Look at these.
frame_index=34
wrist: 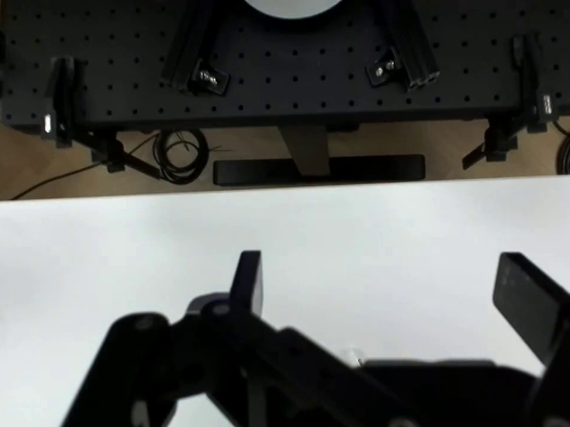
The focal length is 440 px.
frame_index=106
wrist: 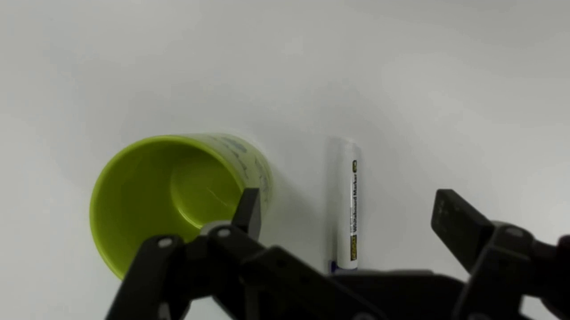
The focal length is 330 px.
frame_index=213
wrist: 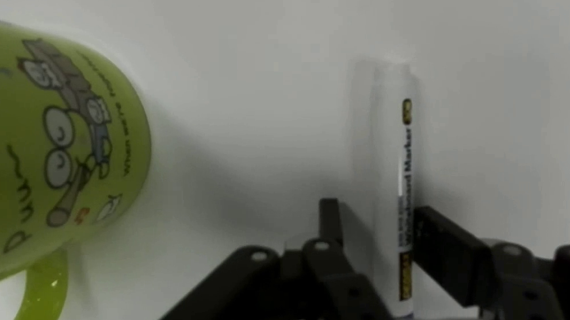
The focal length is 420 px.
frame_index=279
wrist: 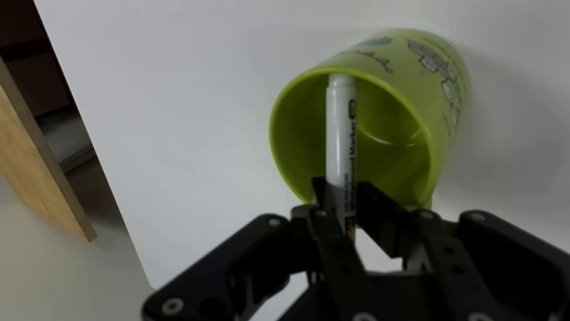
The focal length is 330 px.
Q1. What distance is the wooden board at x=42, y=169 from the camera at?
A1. roughly 96.0 cm

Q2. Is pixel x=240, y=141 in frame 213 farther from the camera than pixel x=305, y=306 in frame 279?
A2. yes

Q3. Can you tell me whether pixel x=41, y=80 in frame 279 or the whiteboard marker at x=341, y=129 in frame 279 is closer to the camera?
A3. the whiteboard marker at x=341, y=129 in frame 279

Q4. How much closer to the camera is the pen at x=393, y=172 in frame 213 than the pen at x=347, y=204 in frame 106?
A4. 8.2 cm

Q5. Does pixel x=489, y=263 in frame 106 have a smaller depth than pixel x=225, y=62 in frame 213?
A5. yes

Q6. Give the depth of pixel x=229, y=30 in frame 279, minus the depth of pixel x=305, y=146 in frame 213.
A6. 10.6 cm

